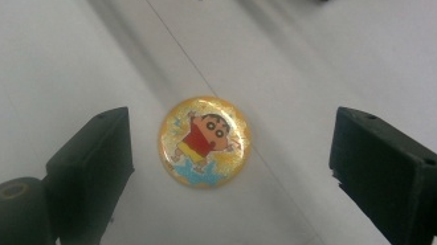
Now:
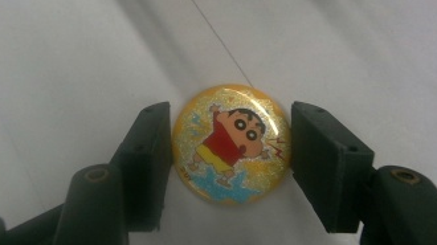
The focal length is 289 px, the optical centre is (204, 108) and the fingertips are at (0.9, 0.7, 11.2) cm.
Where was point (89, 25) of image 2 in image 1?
[91, 55]
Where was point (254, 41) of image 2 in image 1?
[220, 63]
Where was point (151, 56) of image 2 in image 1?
[140, 77]
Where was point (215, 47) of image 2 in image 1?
[189, 68]
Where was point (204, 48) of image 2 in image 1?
[181, 69]
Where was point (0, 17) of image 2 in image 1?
[23, 52]
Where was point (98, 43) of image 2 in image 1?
[98, 68]
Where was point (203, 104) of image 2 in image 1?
[182, 111]
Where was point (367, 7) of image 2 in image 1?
[305, 33]
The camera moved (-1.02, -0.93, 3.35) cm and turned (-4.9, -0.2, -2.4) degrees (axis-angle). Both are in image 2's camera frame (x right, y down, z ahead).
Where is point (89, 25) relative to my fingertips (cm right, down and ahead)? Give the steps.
In image 1: (91, 55)
Lens distortion: small
Without the rotation = (91, 55) rotated by (4.9, 0.2, 2.4) degrees = (93, 24)
Shift in x = 93 - 89 = 4 px, too small to triangulate
Depth ≈ 12.1 cm
Right of the camera = (x - centre x) * depth / focal length = (89 - 204) * 12.1 / 289 = -4.8 cm
Down from the camera = (y - centre y) * depth / focal length = (25 - 108) * 12.1 / 289 = -3.5 cm
From the fingertips = (right, down, depth) - fingertips = (-4.8, -3.5, 12.1) - (0.9, 0.7, 11.2) = (-5.7, -4.2, 0.9) cm
Between the fingers? no
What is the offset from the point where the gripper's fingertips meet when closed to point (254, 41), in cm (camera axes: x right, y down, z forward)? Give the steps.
In image 1: (220, 63)
Lens distortion: small
Without the rotation = (220, 63) rotated by (4.9, 0.2, 2.4) degrees = (224, 38)
Shift in x = 224 - 254 = -30 px
Pixels from centre = 224 - 204 = 20 px
Depth = (focal length * move right - pixels from centre * move ahead) / shift = (289 * (-1.02) - 20 * 3.35) / (-30) = (-294.78 - 67) / (-30) = -361.78 / (-30) = 12.1 cm
Right of the camera = (x - centre x) * depth / focal length = (254 - 204) * 12.1 / 289 = 2.1 cm
Down from the camera = (y - centre y) * depth / focal length = (41 - 108) * 12.1 / 289 = -2.8 cm
From the fingertips = (right, down, depth) - fingertips = (2.1, -2.8, 12.1) - (0.9, 0.7, 11.2) = (1.2, -3.5, 0.9) cm
Between the fingers? no
